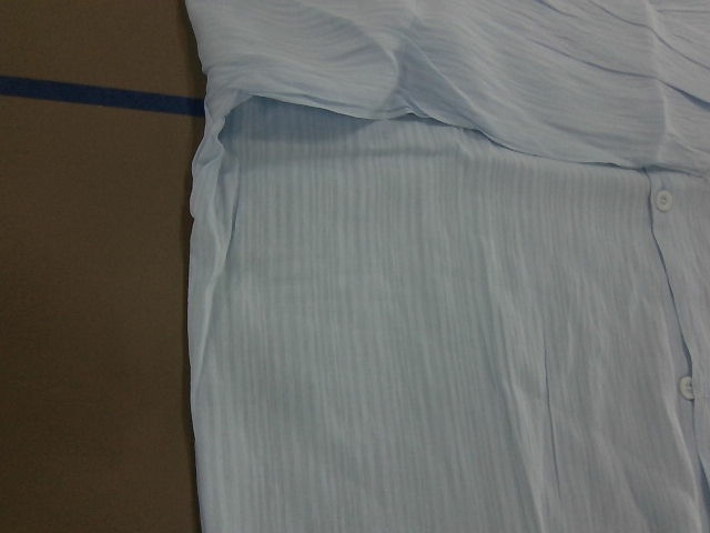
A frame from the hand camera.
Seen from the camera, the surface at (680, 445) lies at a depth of 27 centimetres.
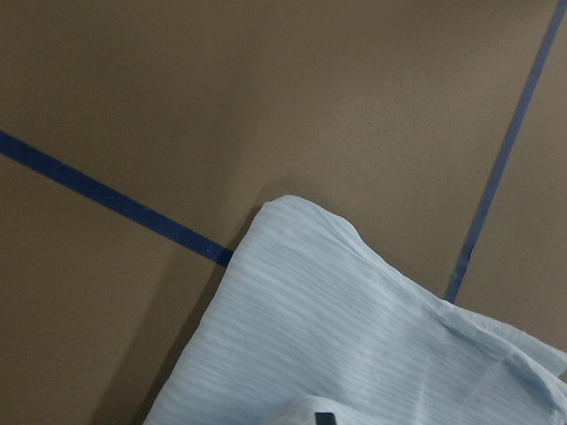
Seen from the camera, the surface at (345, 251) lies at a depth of 24 centimetres.
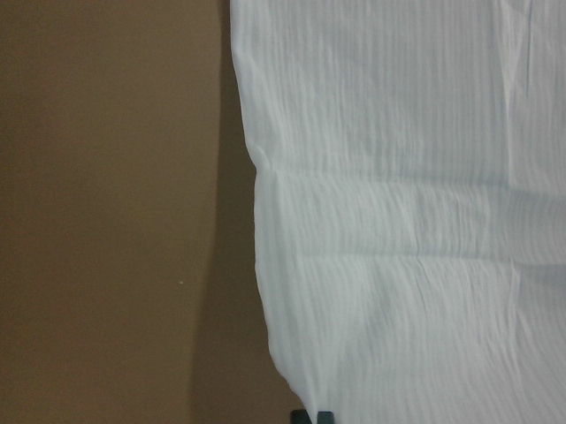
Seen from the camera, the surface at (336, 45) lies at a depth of 22 centimetres.
